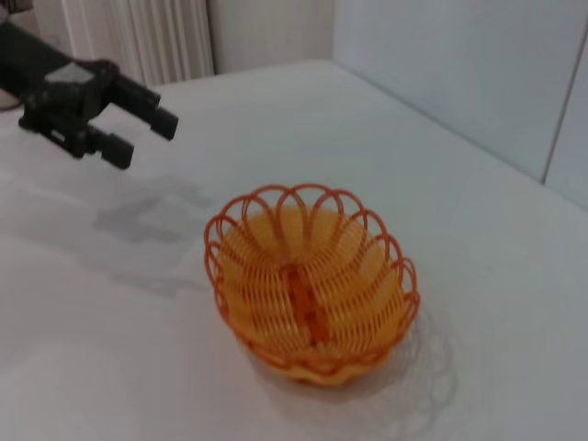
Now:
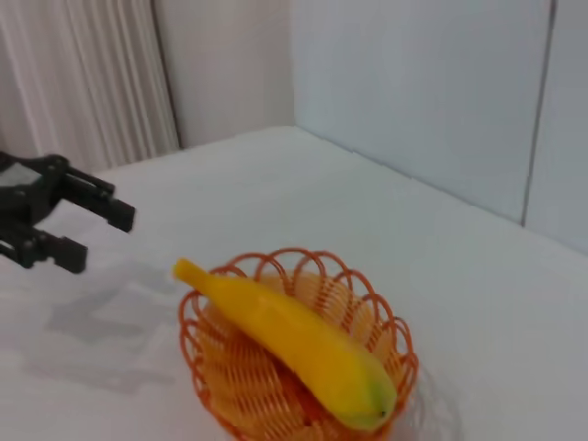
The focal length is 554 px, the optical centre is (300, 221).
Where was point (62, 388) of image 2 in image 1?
[106, 282]
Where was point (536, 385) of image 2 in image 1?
[523, 333]
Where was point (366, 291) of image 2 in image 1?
[379, 231]
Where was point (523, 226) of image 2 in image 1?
[542, 184]
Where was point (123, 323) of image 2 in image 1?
[160, 232]
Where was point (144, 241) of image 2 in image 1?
[182, 157]
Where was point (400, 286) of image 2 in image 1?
[415, 229]
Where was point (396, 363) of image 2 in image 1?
[400, 299]
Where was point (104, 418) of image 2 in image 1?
[141, 313]
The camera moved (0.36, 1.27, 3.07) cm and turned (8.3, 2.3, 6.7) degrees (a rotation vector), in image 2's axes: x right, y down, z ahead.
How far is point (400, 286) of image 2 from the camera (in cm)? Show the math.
Match in image 1: (415, 229)
Lens distortion: small
Corrected for the turn = (415, 229) rotated by (-8.3, -2.3, -6.7) degrees = (398, 297)
Shift in y = 297 − 286 = 11 px
Pixels from centre = 297 − 221 = 76 px
Depth = (focal length × move down − pixels from centre × move ahead) ÷ shift = (554 × 1.27 − 76 × 3.07) ÷ 11 = (703.58 − 233.32) ÷ 11 = 470.26 ÷ 11 = 42.8 cm
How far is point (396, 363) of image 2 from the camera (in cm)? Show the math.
Match in image 1: (400, 299)
Lens distortion: small
Corrected for the turn = (400, 299) rotated by (-8.3, -2.3, -6.7) degrees = (393, 371)
Shift in y = 371 − 363 = 8 px, too small to triangulate
Estimated depth ≈ 31.2 cm
